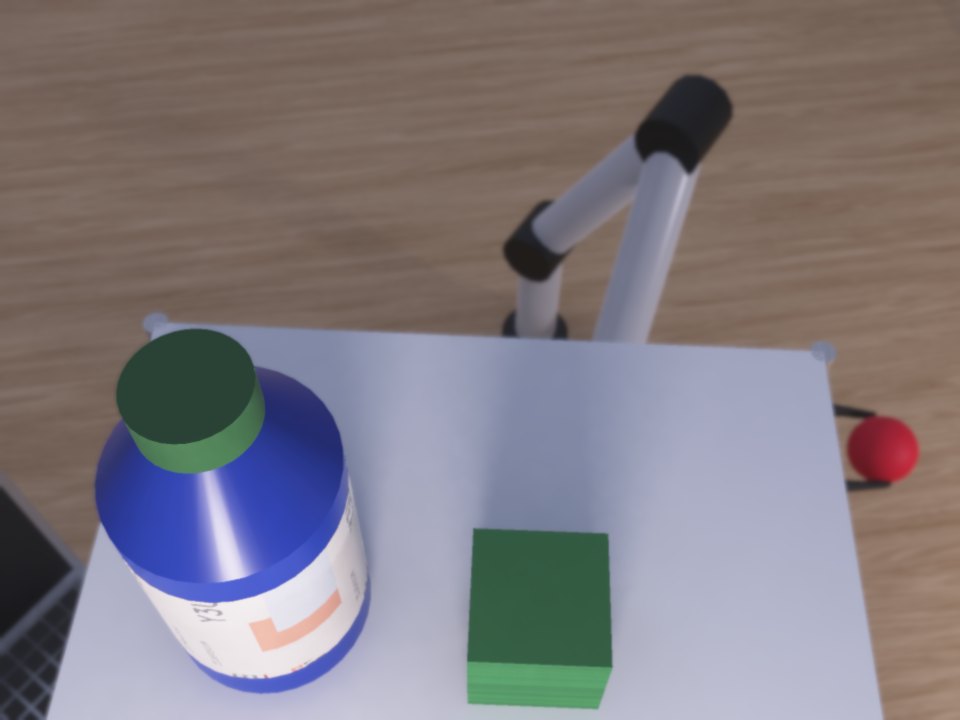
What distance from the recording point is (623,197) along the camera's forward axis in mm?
849

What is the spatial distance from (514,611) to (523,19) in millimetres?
1258

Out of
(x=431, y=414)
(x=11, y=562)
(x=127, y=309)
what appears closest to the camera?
(x=431, y=414)

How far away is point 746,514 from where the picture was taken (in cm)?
34.8

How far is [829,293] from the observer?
116.8 cm

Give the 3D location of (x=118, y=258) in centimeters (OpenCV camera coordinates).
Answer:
(-40.8, -11.5, 119.0)

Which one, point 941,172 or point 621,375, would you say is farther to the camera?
point 941,172

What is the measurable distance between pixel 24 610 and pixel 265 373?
78.2 centimetres

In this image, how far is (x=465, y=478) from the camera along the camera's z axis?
0.35 m

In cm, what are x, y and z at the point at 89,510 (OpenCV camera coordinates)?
(-37.6, 14.5, 101.5)

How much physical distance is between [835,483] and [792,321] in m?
0.83

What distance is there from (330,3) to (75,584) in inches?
33.94

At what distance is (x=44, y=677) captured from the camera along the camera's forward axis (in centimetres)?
91.1

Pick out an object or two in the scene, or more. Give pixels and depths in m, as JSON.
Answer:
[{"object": "bottle", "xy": [235, 512], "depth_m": 0.239}]

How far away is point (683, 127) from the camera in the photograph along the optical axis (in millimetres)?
745

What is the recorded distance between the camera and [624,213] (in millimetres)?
1233

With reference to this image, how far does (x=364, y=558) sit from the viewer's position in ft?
1.02

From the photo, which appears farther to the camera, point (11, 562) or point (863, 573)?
point (863, 573)
